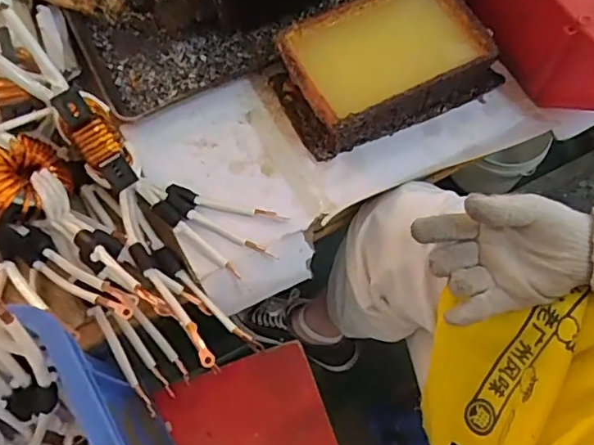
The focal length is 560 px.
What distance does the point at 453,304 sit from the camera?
0.465m

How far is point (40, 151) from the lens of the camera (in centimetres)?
56.5

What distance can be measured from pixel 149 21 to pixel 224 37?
0.306ft

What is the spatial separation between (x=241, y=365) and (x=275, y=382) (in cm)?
4.0

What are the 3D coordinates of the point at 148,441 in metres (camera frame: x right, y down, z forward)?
(-0.138, 0.205, 0.537)

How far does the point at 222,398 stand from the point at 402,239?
252 mm

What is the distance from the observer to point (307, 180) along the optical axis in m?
0.590

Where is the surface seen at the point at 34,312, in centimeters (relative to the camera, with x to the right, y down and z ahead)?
(-19.4, 6.7, 42.8)

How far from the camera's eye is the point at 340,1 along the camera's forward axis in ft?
2.203

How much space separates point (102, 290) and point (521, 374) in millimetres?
379

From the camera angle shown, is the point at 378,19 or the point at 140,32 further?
the point at 140,32

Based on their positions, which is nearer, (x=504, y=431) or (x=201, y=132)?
(x=504, y=431)

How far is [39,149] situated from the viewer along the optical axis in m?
0.566

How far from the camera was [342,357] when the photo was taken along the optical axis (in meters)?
0.870

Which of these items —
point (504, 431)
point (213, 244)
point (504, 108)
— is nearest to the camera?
point (504, 431)

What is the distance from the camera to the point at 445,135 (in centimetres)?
61.4

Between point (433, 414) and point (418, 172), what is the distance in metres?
0.244

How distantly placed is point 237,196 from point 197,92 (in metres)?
0.131

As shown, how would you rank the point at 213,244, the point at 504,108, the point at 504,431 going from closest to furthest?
the point at 504,431 < the point at 213,244 < the point at 504,108

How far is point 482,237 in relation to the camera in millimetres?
479

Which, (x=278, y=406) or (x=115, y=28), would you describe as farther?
(x=115, y=28)

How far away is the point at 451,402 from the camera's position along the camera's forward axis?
20.12 inches

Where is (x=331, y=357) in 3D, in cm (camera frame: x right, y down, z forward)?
(5.4, 20.9, 87.0)
